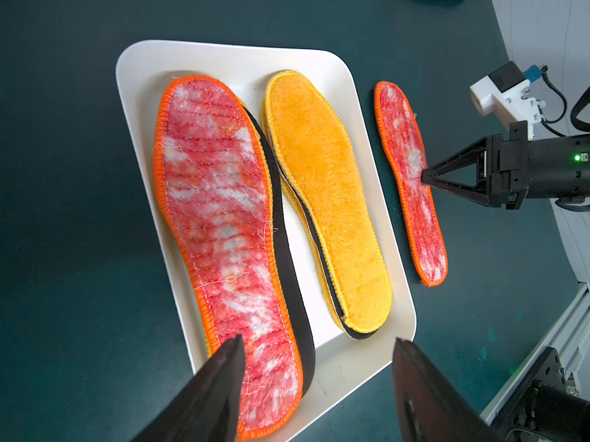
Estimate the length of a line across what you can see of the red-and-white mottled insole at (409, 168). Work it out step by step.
Real size ≈ 23.5 cm
Endpoints: (386, 82), (440, 283)
Size in the image = √((440 - 386)² + (283 - 82)²) = 208 px
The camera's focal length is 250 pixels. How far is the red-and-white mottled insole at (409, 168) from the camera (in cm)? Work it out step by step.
Distance = focal length · real size / size in the image = 250 · 23.5 / 208 = 28.2 cm
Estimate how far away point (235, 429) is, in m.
0.088
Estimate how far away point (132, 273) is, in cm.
17.2
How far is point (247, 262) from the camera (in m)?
0.173
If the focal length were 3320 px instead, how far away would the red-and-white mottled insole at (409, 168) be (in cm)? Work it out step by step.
Distance = focal length · real size / size in the image = 3320 · 23.5 / 208 = 375.1 cm
